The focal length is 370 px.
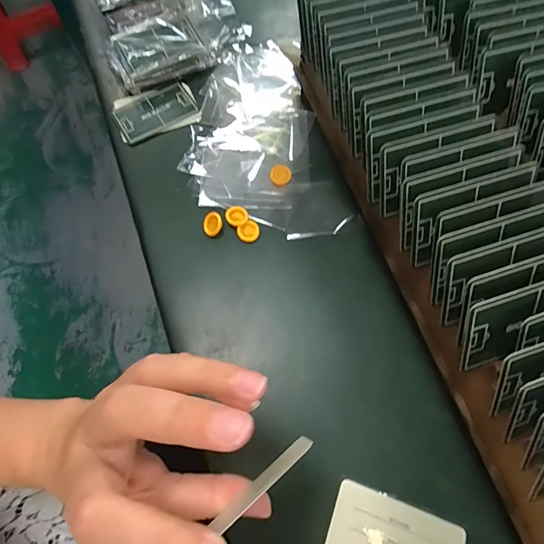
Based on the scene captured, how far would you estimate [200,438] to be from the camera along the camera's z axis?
117mm

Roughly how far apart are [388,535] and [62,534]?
25.6 centimetres

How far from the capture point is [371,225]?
12.41 inches

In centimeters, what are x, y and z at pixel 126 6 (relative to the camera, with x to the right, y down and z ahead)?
(-16.2, -29.5, 41.1)

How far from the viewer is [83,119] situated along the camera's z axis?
4.795 feet

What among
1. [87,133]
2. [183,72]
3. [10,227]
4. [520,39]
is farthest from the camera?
[87,133]

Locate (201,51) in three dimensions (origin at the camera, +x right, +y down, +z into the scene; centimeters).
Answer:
(-7.8, -24.3, 40.6)

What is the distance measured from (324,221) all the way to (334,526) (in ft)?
0.778

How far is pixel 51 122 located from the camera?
4.792ft

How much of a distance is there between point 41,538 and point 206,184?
0.328 meters

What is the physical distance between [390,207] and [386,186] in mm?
17

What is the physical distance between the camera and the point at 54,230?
1232mm

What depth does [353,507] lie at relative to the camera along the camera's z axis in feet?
0.829

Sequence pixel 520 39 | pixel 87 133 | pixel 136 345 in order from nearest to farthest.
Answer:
1. pixel 520 39
2. pixel 136 345
3. pixel 87 133

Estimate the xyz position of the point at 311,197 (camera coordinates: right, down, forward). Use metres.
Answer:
(0.038, -0.071, 0.352)

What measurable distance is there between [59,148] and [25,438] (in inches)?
56.71

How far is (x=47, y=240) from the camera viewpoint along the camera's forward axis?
121.4cm

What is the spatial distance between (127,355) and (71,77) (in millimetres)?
1274

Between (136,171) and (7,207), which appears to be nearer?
(136,171)

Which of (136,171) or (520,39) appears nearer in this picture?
(520,39)

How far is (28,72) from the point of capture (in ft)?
5.312

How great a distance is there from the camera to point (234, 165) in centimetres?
36.4

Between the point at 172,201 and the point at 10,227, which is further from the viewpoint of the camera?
the point at 10,227
